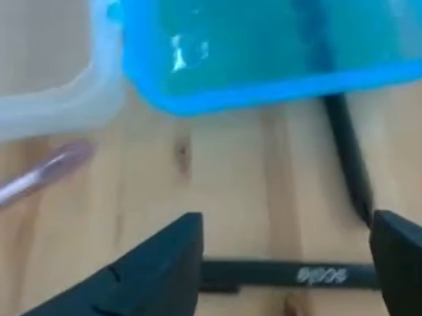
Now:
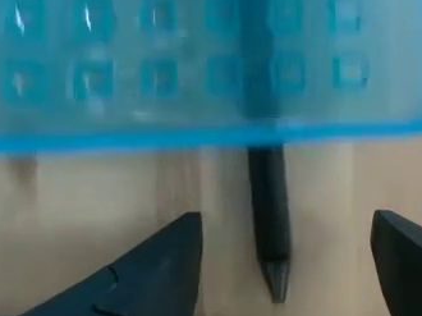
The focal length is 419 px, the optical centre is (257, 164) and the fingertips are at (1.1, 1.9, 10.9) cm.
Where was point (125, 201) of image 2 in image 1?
[247, 168]
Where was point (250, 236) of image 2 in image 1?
[340, 178]
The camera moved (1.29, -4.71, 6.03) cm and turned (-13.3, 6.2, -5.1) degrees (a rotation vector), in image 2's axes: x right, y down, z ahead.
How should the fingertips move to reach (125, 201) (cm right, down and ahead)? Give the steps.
In image 1: (247, 168)
Lens distortion: small
Without the rotation = (247, 168) rotated by (13.3, -6.2, 5.1) degrees = (204, 66)
Disparity in y = 66 - 201 = -135 px
Pixels from centre = 66 - 164 = -98 px
Depth = (focal length · move down - pixels from centre · move ahead) / disparity = (419 · (-4.71) - (-98) · 6.03) / (-135) = (-1973.49 - (-590.94)) / (-135) = -1382.55 / (-135) = 10.2 cm
Right of the camera = (x - centre x) · depth / focal length = (125 - 257) · 10.2 / 419 = -3.2 cm
Down from the camera = (y - centre y) · depth / focal length = (201 - 164) · 10.2 / 419 = 0.9 cm
From the fingertips = (right, down, depth) - fingertips = (-3.2, 0.9, 10.2) - (1.1, 1.9, 10.9) = (-4.3, -1.0, -0.7) cm
Between the fingers? maybe
